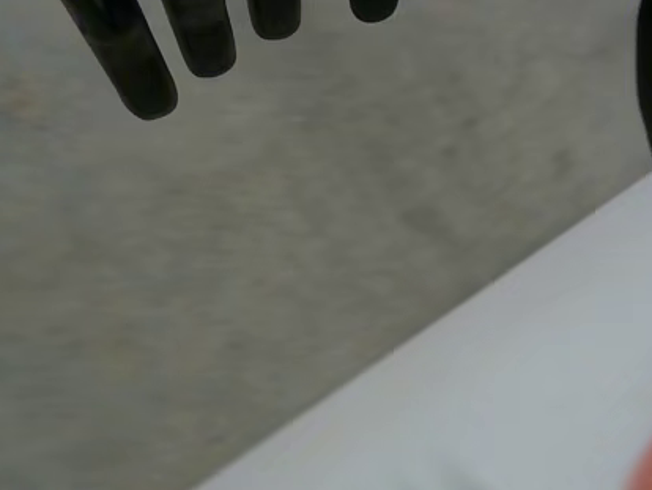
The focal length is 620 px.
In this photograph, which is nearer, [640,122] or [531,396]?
[531,396]

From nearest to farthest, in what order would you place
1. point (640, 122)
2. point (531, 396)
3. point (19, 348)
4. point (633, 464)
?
point (633, 464) → point (531, 396) → point (19, 348) → point (640, 122)

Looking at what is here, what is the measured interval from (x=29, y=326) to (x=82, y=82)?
23.6 centimetres

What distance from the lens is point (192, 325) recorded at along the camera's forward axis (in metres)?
0.637

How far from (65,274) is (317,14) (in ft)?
1.179

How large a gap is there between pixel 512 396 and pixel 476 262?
282 millimetres

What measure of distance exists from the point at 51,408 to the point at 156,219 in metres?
0.206

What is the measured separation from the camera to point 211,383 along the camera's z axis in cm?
64.2

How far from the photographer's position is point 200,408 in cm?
64.0

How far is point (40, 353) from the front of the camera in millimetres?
615

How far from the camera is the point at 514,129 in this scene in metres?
0.690

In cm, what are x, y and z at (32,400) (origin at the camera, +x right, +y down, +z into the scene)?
(-27.6, 14.8, 61.5)

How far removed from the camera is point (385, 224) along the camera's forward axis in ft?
2.191

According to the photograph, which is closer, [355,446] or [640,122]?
[355,446]

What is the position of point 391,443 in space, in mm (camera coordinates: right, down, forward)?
(50, 152, 467)

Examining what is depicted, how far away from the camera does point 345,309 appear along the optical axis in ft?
2.175

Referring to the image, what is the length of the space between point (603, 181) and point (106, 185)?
0.550m

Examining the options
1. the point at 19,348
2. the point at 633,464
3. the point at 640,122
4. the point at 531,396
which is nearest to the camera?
the point at 633,464

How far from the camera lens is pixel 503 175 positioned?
0.689 metres

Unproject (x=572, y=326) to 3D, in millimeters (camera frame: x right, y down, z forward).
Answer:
(192, 64, 463)

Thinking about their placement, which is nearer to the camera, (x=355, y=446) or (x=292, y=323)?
(x=355, y=446)

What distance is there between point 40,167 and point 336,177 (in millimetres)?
281

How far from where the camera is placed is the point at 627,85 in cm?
71.3
